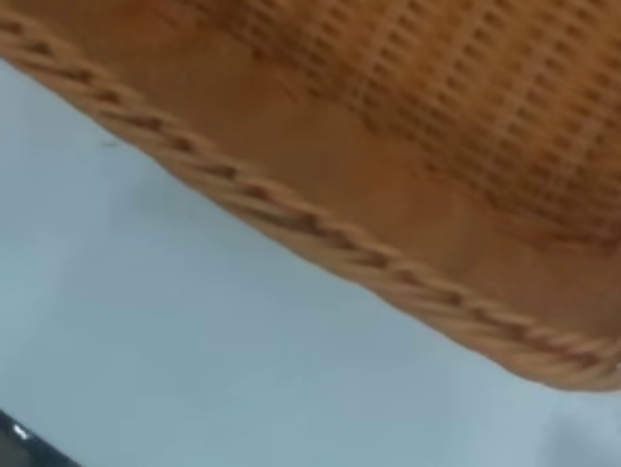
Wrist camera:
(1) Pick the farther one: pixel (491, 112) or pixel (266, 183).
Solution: pixel (491, 112)
